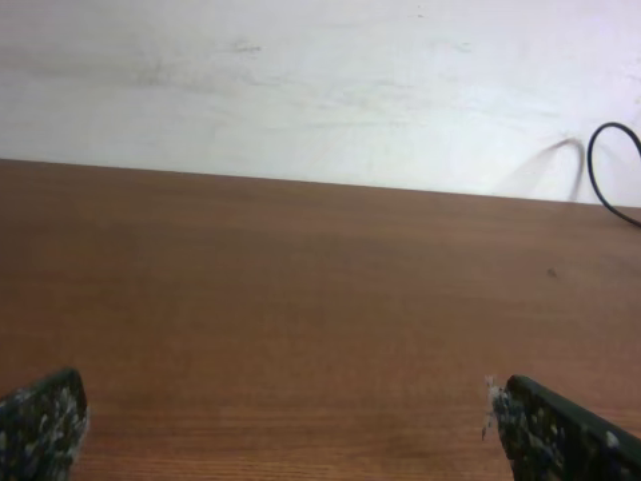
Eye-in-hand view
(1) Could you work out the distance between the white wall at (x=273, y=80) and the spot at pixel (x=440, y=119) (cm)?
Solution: 23.3 centimetres.
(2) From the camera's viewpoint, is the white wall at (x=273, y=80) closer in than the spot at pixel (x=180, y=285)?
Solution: No.
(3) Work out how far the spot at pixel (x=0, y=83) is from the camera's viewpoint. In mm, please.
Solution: 543 millimetres.
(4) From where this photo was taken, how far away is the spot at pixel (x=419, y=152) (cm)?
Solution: 62.3 centimetres.
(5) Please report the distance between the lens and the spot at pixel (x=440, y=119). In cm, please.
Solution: 60.2 centimetres.
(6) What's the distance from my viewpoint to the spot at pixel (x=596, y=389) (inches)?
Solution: 13.4 inches.
